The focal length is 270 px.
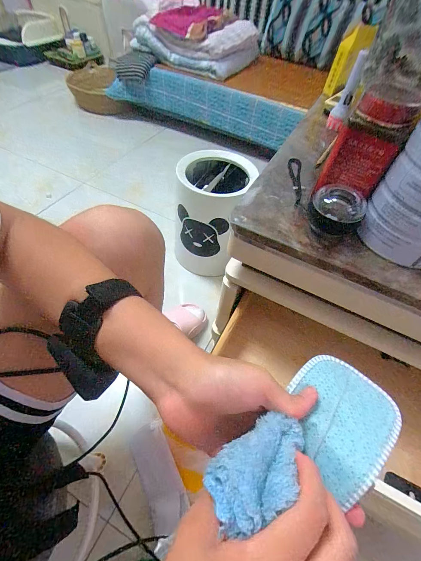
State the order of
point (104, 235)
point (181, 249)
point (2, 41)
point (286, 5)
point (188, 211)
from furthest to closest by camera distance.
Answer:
point (2, 41), point (286, 5), point (181, 249), point (188, 211), point (104, 235)

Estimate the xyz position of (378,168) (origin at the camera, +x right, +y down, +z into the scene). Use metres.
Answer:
(0.207, -0.138, 0.328)

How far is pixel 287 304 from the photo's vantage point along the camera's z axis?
0.47 meters

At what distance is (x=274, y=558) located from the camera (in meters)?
0.13

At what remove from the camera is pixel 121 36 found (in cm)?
132.5

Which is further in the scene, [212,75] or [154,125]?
[154,125]

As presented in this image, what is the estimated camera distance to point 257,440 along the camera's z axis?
0.561 ft

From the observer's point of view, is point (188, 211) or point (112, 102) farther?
point (112, 102)

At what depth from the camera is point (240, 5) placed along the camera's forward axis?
1.48 metres

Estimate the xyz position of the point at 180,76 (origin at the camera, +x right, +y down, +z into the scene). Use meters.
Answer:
(-0.125, -0.842, 1.102)

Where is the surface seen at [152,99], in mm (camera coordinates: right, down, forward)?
(-297, -923, 1360)

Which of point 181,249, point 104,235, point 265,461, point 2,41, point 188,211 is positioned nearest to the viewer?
point 265,461

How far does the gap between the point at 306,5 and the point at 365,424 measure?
1821 millimetres

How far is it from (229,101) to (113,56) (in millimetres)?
908

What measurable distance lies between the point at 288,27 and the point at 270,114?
27.83 inches

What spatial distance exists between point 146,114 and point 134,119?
0.09m

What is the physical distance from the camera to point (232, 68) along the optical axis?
1.19 m

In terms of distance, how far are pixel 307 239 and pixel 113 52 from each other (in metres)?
1.85

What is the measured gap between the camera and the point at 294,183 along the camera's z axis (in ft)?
1.45

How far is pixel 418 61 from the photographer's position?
354 mm

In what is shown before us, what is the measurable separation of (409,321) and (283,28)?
1.73m

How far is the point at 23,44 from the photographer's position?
161.2 cm

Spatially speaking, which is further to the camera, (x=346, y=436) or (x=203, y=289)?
(x=203, y=289)
